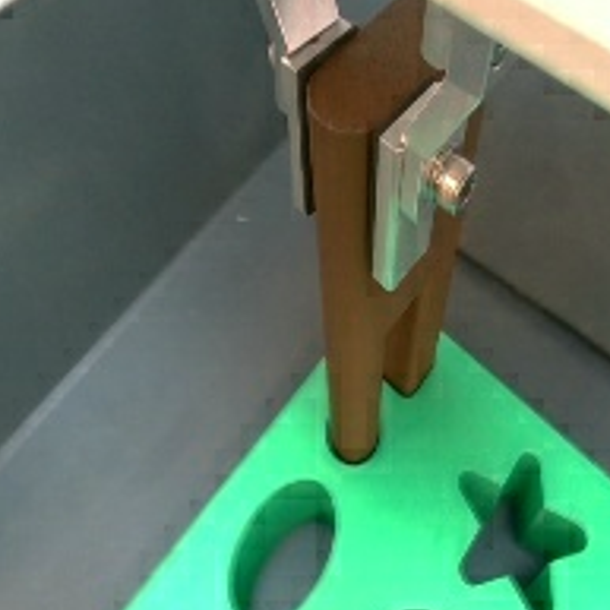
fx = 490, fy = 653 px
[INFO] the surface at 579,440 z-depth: 27.4 centimeters
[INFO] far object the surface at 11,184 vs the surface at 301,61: the surface at 11,184
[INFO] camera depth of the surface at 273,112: 39.6 centimeters
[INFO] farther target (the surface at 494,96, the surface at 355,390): the surface at 494,96
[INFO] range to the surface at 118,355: 33.8 centimeters
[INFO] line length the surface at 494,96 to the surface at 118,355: 28.0 centimeters
